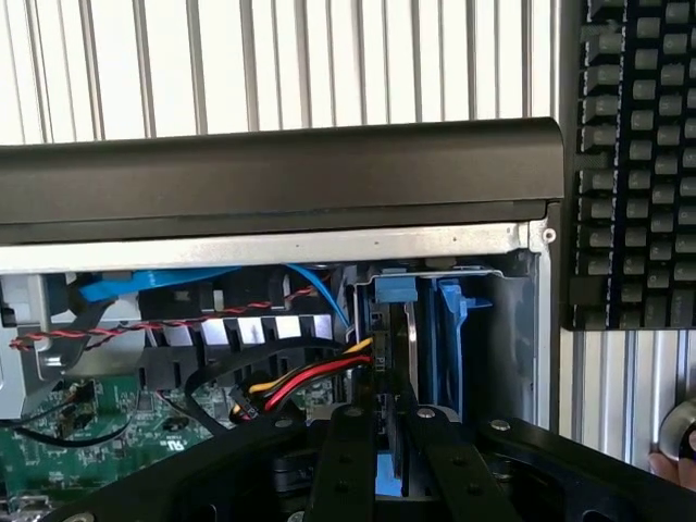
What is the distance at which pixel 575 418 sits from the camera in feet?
1.12

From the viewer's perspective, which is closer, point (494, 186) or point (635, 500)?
point (635, 500)

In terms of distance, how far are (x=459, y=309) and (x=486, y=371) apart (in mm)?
55

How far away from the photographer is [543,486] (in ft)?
0.29

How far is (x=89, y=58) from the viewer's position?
321 millimetres

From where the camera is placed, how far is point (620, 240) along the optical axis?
29.1 centimetres

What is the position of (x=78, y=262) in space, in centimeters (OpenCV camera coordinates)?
(-10.0, -0.1, 15.8)

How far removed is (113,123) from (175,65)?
0.07m

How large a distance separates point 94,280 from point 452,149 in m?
0.15

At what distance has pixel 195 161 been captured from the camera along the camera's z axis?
153 millimetres

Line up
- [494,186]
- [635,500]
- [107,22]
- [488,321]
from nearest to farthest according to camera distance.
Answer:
[635,500] < [494,186] < [488,321] < [107,22]

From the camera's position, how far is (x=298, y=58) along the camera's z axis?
32.0cm

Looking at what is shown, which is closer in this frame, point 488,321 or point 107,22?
point 488,321

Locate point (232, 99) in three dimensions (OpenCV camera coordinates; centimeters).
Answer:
(-8.8, -12.7, 32.4)

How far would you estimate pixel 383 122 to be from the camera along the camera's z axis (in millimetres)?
324

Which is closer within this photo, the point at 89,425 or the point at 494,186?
the point at 494,186

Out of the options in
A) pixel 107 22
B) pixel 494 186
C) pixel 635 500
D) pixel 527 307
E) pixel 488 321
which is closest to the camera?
pixel 635 500

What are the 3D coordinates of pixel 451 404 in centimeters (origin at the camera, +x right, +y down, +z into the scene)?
(5.1, 6.8, 21.1)

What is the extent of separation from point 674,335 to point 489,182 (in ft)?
0.95

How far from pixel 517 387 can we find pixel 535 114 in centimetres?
22.1

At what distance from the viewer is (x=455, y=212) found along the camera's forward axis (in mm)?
152

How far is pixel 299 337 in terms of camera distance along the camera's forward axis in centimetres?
23.2

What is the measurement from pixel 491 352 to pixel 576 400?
0.583 ft
